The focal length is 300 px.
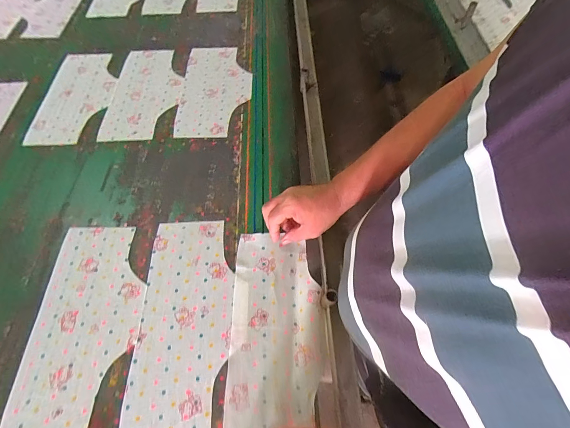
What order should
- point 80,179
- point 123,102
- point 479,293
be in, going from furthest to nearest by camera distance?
point 123,102 > point 80,179 > point 479,293

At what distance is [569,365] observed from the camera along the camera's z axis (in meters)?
0.162

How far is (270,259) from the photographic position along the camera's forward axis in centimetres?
52.1

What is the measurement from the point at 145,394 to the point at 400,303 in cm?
38.4

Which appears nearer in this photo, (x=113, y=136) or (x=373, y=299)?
(x=373, y=299)

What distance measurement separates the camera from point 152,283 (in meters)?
0.504

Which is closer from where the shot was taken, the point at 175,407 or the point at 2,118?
the point at 175,407

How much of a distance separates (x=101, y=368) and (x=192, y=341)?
0.451 feet

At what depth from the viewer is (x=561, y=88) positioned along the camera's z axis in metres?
0.184

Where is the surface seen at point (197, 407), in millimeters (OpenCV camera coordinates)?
(-123, 271, 416)

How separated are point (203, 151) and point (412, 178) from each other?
462 mm

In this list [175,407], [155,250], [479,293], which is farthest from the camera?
[155,250]

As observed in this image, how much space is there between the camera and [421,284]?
0.858ft

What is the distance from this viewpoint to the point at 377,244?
0.341 metres

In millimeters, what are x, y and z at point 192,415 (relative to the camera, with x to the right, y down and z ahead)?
(-128, 279, 412)

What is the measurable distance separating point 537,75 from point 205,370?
496mm

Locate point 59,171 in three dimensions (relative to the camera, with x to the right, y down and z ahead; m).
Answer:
(-0.479, -0.090, 0.629)

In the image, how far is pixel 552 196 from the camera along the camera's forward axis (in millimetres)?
184

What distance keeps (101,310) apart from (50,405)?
13.5 cm

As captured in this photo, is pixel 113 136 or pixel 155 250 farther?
pixel 113 136

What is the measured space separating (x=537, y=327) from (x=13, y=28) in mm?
1366

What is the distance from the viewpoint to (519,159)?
20.6 cm

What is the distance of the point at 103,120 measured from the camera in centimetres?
69.2
